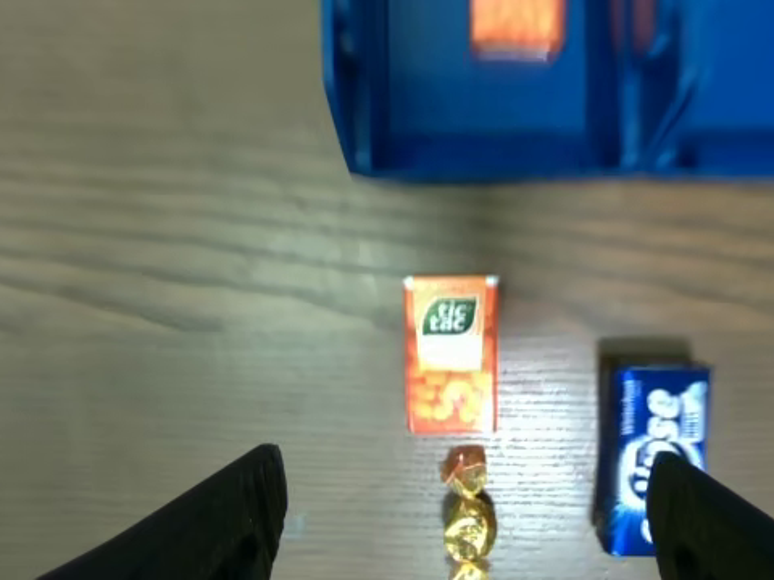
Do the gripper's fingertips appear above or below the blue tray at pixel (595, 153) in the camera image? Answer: below
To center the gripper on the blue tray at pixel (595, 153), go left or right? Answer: right
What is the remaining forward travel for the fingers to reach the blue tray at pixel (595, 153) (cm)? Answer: 13.2 cm
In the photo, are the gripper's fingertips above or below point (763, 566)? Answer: above
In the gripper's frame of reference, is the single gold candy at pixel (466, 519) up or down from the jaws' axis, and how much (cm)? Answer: down by 10.6 cm
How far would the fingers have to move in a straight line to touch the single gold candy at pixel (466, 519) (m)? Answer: 0.132 m
